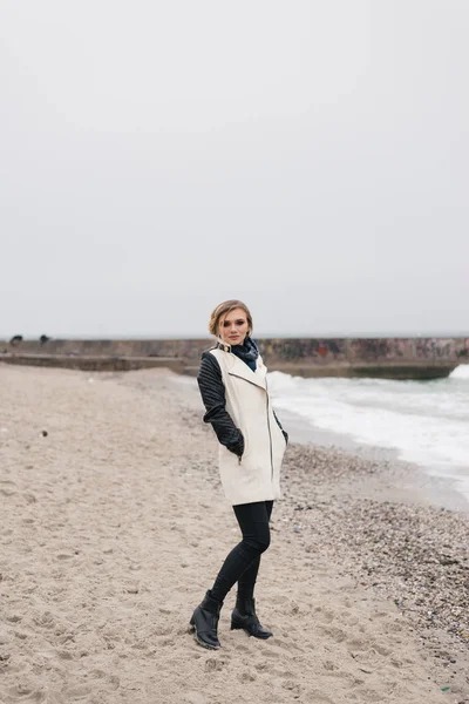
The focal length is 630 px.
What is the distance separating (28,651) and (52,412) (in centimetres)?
778

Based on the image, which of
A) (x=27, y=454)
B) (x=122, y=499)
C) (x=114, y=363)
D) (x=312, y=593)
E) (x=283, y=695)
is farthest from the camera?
(x=114, y=363)

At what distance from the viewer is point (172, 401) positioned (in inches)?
595

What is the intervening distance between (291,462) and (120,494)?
2988mm

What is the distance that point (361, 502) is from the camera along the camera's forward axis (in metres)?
6.50

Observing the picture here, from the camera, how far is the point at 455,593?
4098mm

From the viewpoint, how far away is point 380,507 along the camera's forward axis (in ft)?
20.6

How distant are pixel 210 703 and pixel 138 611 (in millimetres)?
1015

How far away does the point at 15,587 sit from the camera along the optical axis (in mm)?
3689

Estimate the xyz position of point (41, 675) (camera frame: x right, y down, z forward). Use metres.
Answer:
(-0.84, 1.41, 2.77)

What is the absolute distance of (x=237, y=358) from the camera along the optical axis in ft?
9.97

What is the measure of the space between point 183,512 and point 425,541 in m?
2.12

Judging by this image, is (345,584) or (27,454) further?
(27,454)

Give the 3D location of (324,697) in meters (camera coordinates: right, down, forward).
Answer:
(0.39, 1.51, 2.76)

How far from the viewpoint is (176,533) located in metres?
5.14

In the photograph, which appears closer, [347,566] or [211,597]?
[211,597]

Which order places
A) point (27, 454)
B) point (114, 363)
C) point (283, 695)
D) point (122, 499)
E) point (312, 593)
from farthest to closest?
point (114, 363) → point (27, 454) → point (122, 499) → point (312, 593) → point (283, 695)

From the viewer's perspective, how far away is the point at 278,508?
6227 mm

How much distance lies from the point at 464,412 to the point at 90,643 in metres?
13.5

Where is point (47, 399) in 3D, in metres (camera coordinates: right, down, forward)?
(-3.61, 0.92, 12.22)

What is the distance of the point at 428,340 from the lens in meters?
27.6

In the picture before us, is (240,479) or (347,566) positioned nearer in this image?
(240,479)

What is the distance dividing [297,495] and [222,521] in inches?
56.0
